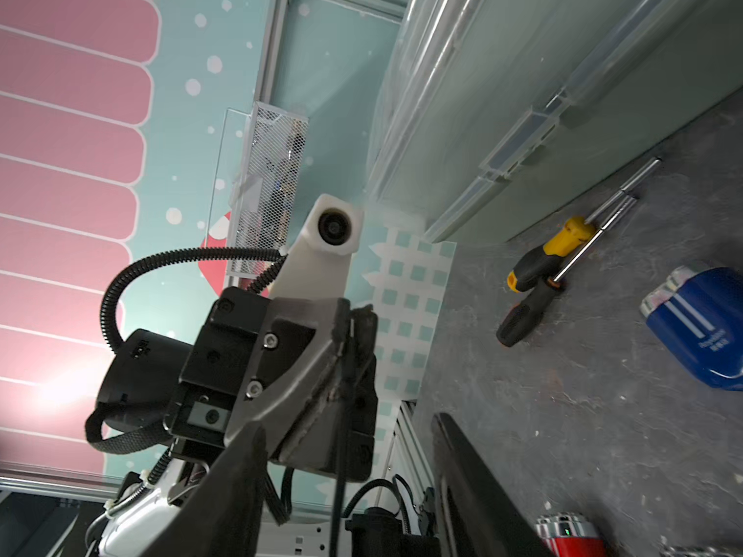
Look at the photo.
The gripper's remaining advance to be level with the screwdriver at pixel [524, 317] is 9.7 inches.
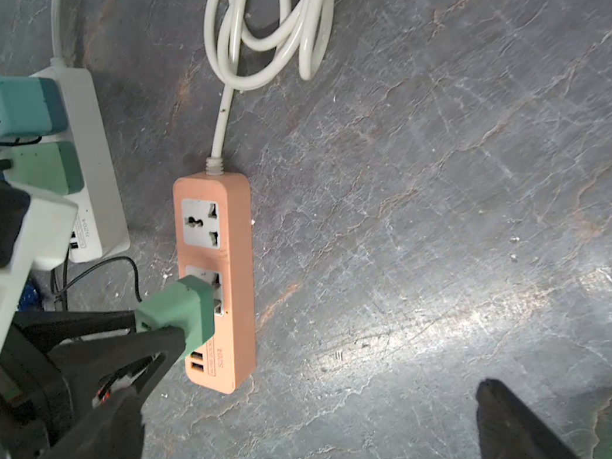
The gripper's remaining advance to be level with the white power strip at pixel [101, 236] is 9.0 inches.
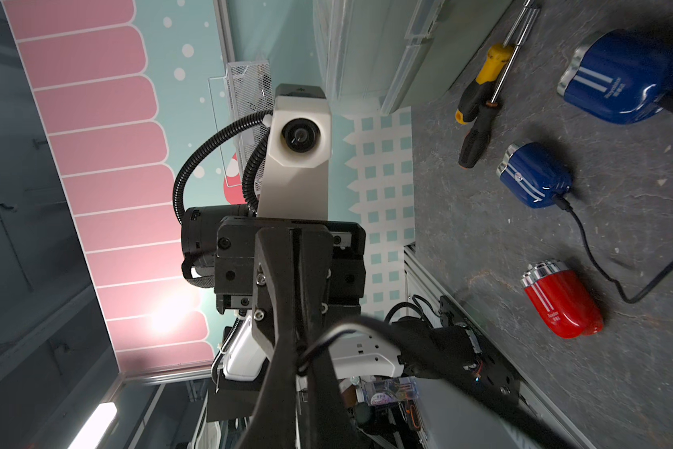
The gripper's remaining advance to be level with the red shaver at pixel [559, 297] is 5.9 inches.
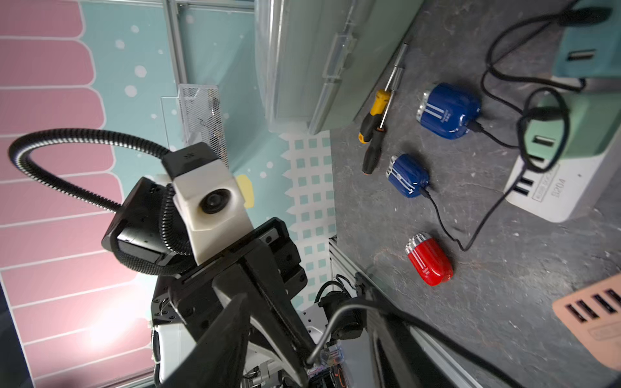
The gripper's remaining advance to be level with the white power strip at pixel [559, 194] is 3.9 inches.
